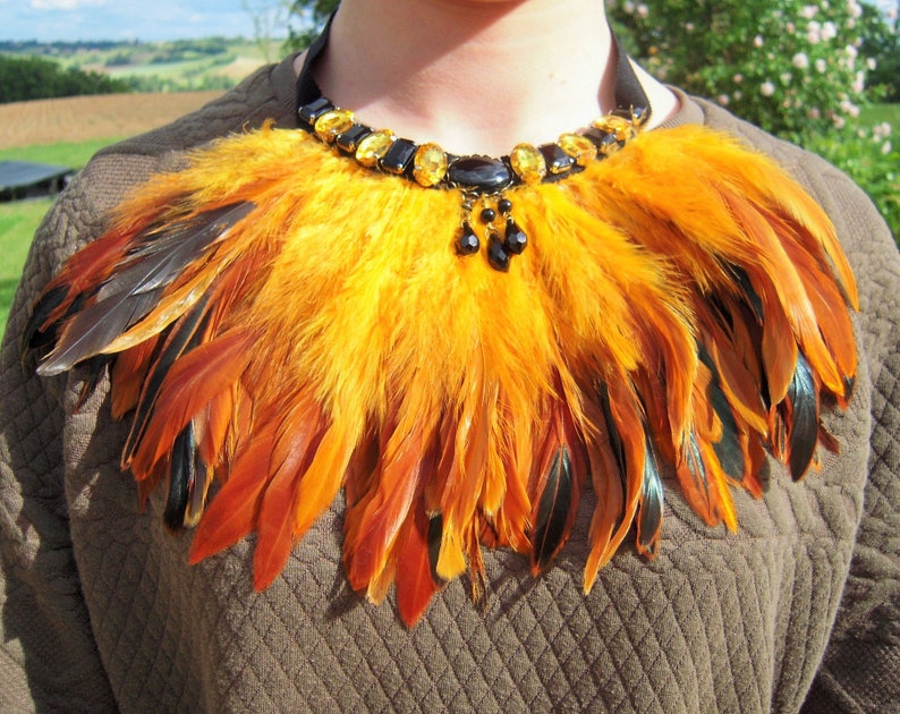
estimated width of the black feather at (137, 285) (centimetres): 2
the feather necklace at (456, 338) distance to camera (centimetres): 48
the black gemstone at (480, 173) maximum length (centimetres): 3
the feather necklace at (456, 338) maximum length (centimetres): 33
